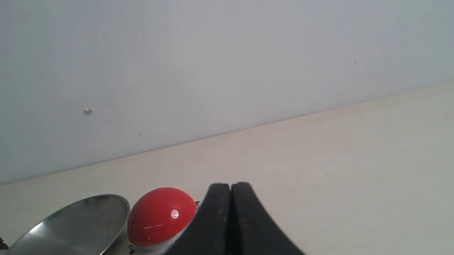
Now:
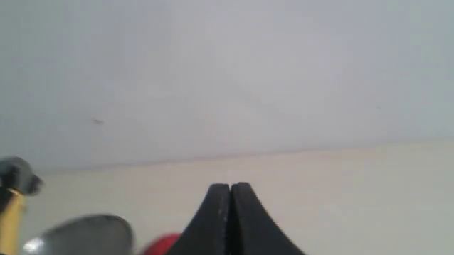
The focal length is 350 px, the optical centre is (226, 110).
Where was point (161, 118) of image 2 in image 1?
[154, 104]
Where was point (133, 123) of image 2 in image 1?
[129, 113]
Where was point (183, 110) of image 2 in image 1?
[174, 93]
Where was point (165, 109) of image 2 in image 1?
[157, 94]
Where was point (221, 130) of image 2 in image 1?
[213, 110]
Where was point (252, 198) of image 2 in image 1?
on the gripper
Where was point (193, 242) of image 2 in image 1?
on the gripper
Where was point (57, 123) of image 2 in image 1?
[58, 122]
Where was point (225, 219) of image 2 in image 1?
on the gripper
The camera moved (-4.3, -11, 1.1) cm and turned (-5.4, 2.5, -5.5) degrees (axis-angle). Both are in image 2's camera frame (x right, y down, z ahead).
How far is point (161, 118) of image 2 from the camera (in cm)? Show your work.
Match in image 1: (154, 104)
Lens distortion: small
Without the rotation = (154, 104) rotated by (5.4, -2.5, 5.5) degrees = (140, 63)
Parallax in y = 63 - 118 = -55 px
Pixels from centre = 63 - 110 = -47 px
Depth = (focal length × move down - pixels from centre × move ahead) / parallax = (350 × (-11) - (-47) × 1.1) / (-55) = (-3850 - (-51.7)) / (-55) = -3798.3 / (-55) = 69.1 cm
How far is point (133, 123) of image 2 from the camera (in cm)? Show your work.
Match in image 1: (129, 113)
Lens distortion: small
Without the rotation = (129, 113) rotated by (5.4, -2.5, 5.5) degrees = (114, 70)
Parallax in y = 70 - 123 = -53 px
Pixels from centre = 70 - 110 = -40 px
Depth = (focal length × move down - pixels from centre × move ahead) / parallax = (350 × (-11) - (-40) × 1.1) / (-53) = (-3850 - (-44)) / (-53) = -3806 / (-53) = 71.8 cm
